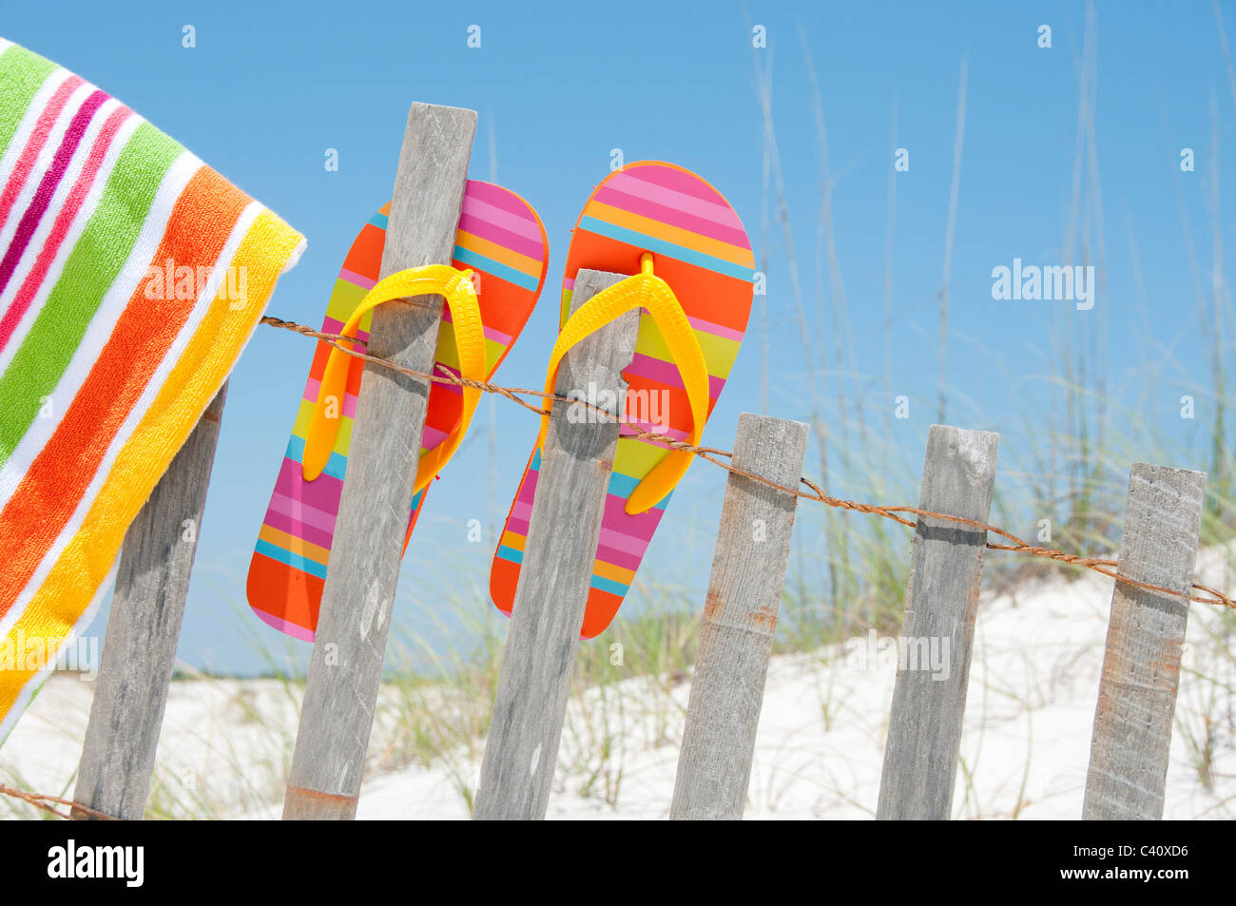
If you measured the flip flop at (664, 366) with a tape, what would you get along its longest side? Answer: around 25.0 centimetres
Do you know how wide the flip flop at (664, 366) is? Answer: 9.1 centimetres wide.
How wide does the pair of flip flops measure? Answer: roughly 31.5 centimetres
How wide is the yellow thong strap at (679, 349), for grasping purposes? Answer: Probably around 8.0 centimetres.
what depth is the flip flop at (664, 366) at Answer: About 66.0 centimetres.
